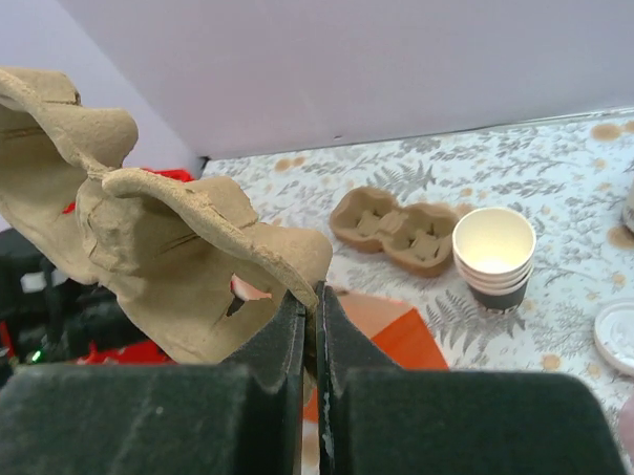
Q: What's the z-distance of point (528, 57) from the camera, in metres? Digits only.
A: 0.657
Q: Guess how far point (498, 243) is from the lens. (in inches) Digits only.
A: 18.2
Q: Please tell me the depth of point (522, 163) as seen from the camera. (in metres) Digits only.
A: 0.693
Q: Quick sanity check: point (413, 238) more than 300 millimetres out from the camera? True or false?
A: true
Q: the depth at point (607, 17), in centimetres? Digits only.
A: 58.3
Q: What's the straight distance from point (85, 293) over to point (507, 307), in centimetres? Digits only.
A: 48.7
